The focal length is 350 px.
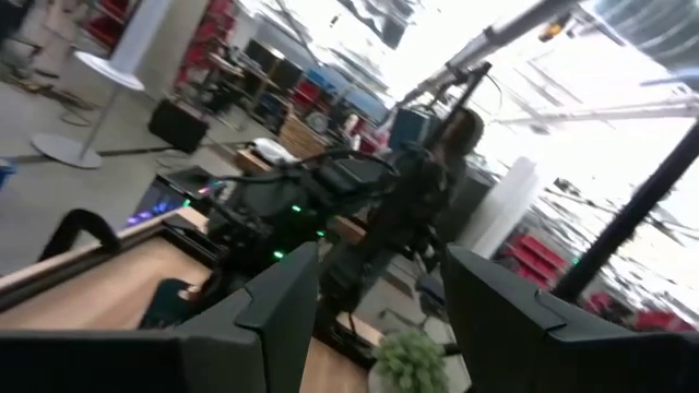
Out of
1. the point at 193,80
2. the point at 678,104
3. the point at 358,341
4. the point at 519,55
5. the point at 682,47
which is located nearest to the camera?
the point at 358,341

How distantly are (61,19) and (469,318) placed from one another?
551.3 cm

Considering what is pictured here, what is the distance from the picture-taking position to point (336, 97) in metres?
5.143

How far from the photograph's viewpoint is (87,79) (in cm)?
384.2

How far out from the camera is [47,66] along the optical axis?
354.8 centimetres

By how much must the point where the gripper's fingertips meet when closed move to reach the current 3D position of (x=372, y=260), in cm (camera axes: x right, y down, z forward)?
(3.2, 10.0, 58.7)

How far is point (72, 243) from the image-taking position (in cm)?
55.6

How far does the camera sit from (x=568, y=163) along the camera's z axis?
15.469ft

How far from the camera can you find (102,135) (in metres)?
3.061

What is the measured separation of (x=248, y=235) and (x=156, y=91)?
4.793 metres

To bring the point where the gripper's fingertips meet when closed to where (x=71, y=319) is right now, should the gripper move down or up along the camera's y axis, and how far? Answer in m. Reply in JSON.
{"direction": "down", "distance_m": 0.130}

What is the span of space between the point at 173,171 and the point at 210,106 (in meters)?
3.580

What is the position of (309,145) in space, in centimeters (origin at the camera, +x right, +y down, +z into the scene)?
(-25.0, -32.1, 211.0)

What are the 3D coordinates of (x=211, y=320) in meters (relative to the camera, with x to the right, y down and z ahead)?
(-0.025, 0.021, 0.062)

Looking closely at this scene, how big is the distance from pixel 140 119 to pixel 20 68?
106.0cm

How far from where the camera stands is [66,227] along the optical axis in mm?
555

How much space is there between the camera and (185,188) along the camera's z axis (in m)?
1.775

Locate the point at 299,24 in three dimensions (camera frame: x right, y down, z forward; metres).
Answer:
(-0.744, -2.510, 5.047)

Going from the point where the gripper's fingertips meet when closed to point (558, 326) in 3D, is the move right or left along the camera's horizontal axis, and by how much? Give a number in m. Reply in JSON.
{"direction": "right", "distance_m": 0.024}

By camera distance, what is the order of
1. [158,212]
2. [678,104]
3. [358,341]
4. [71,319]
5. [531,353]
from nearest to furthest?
[531,353] < [71,319] < [358,341] < [158,212] < [678,104]

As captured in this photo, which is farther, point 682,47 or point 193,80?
point 193,80

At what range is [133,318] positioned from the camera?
493 millimetres

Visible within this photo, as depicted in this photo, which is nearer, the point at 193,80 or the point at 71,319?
the point at 71,319

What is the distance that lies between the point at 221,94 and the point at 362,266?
501.9 centimetres

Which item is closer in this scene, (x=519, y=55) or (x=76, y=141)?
(x=76, y=141)

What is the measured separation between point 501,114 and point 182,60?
4286 millimetres

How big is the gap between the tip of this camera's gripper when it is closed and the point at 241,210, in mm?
328
